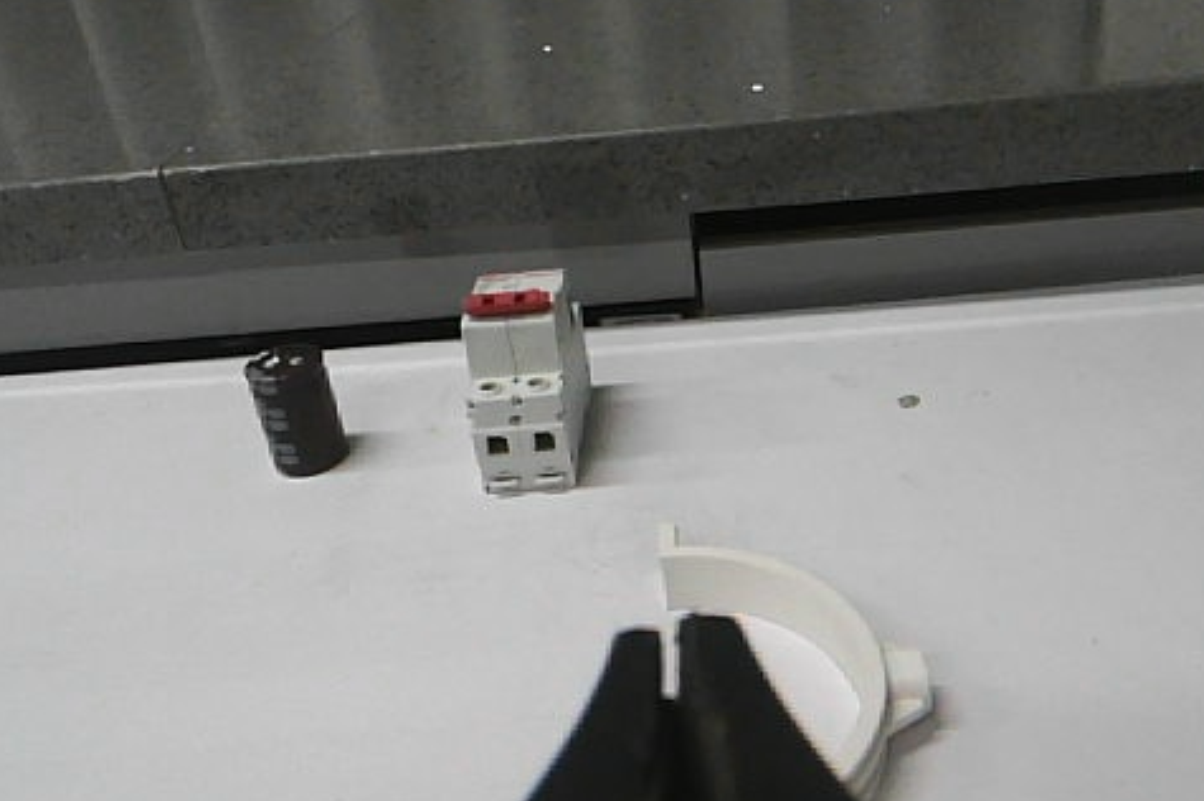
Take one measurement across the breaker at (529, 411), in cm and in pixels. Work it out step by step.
Real span ≈ 8.4 cm
Endpoints: (519, 272), (535, 489)
Span in pixels = √((535 - 519)² + (489 - 272)²) = 218 px
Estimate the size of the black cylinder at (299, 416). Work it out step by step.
Real span ≈ 5.1 cm
Endpoints: (279, 349), (316, 473)
Span in pixels = √((316 - 279)² + (473 - 349)²) = 129 px
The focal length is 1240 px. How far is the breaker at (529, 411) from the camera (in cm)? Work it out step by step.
Depth = focal length · real span / span in pixels = 1240 · 8.4 / 218 = 47.8 cm
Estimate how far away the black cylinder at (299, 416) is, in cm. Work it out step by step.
Depth = focal length · real span / span in pixels = 1240 · 5.1 / 129 = 49.0 cm
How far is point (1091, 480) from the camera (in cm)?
44.4
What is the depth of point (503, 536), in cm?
45.1
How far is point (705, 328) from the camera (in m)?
0.578
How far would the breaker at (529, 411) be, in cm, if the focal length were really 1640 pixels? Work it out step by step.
Depth = focal length · real span / span in pixels = 1640 · 8.4 / 218 = 63.2 cm
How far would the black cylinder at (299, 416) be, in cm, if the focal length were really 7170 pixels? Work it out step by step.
Depth = focal length · real span / span in pixels = 7170 · 5.1 / 129 = 283.5 cm
